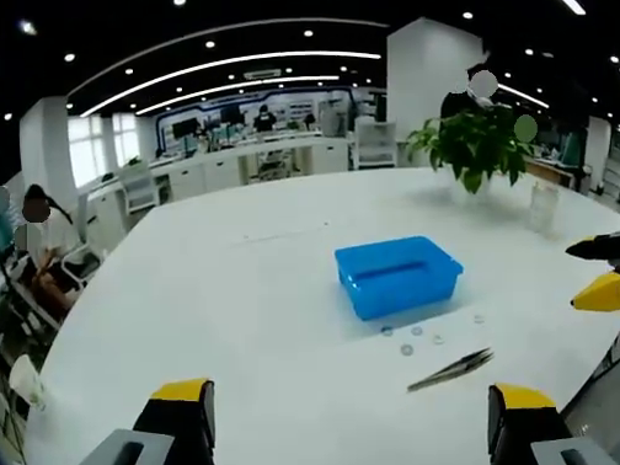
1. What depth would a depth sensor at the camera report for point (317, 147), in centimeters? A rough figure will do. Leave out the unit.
266
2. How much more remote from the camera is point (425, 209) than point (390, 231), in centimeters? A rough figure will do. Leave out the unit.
11
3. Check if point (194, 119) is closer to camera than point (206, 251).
nope
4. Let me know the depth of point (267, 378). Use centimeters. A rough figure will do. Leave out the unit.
26
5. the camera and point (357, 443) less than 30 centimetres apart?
yep
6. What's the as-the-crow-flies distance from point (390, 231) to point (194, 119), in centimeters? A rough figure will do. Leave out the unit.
542
